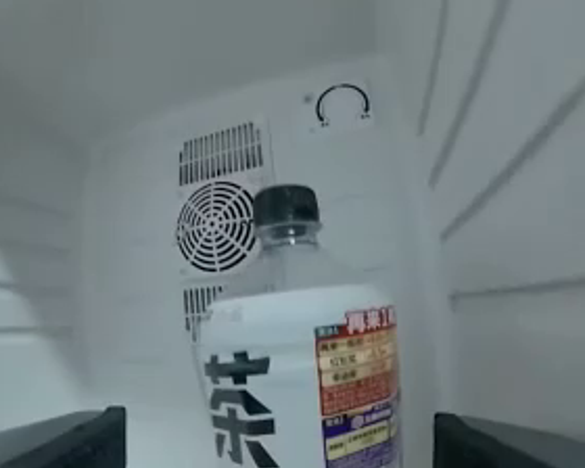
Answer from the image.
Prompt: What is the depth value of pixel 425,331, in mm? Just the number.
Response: 214

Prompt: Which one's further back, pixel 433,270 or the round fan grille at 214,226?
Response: round fan grille at 214,226

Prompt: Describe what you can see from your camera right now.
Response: A clear bottle with a dark cap and a pale label bearing a large dark character stands in a white, ridged compartment with vents and a round fan grille on the back wall, and two dark gripper fingertips show at the lower edges.

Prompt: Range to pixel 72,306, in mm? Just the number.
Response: 280

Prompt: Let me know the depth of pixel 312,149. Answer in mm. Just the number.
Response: 264

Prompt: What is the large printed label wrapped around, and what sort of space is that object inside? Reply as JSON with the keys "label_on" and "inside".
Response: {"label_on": "bottle", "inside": "white compartment with ridged walls"}

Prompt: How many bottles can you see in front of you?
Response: Just one

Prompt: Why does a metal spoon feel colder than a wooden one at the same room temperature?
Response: Metal conducts heat away from your skin faster than wood does.

